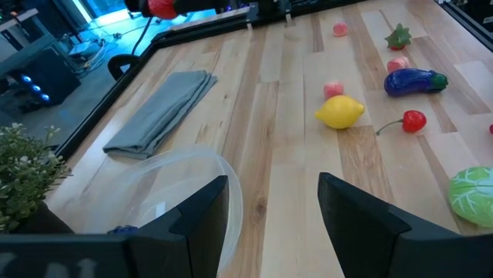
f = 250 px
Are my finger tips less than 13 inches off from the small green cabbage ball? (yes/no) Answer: yes
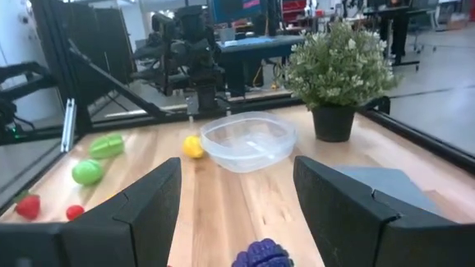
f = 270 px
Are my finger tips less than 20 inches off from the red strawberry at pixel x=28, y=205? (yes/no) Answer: yes
